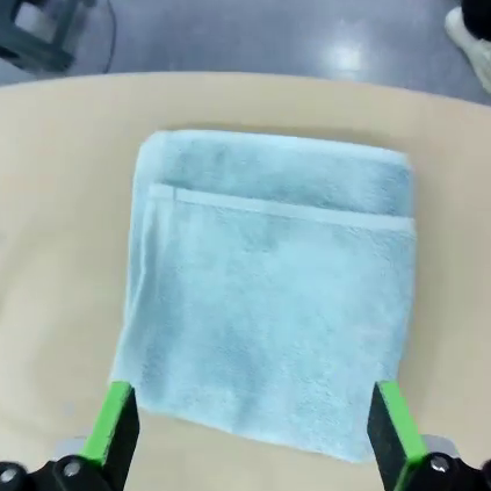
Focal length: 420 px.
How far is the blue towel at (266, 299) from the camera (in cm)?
26.3
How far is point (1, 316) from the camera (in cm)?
35.1
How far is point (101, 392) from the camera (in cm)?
32.6
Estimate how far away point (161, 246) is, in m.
0.266
